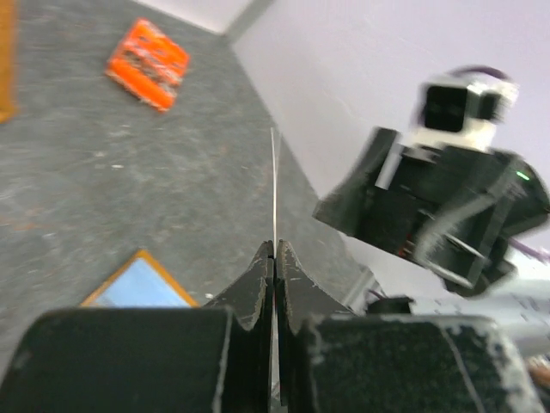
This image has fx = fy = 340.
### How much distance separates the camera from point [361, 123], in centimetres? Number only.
80.2

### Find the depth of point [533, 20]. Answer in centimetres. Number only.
61.9

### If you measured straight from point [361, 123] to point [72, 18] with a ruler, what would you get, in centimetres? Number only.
59.3

